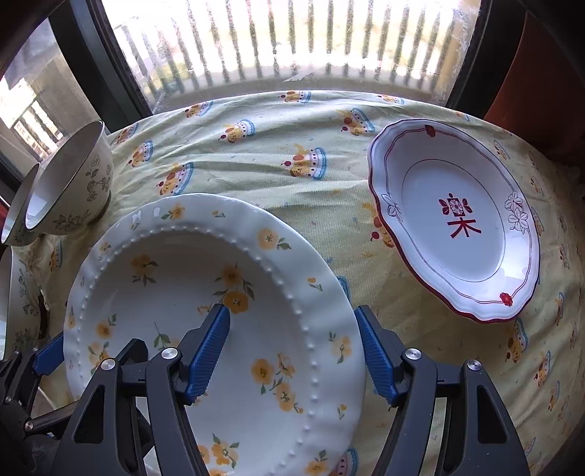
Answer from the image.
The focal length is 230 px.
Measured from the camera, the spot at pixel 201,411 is 10.5 cm away.
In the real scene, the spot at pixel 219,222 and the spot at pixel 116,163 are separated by 20.6 cm, point to point.
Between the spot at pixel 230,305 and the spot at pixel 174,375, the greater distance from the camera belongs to the spot at pixel 230,305.
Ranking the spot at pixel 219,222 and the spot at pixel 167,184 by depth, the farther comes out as the spot at pixel 167,184.
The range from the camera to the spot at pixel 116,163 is 19.5 cm.
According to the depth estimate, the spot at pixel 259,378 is 11.0 cm from the camera.
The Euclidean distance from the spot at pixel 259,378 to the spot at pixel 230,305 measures 4.5 cm.
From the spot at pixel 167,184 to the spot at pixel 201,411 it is 18.2 cm.
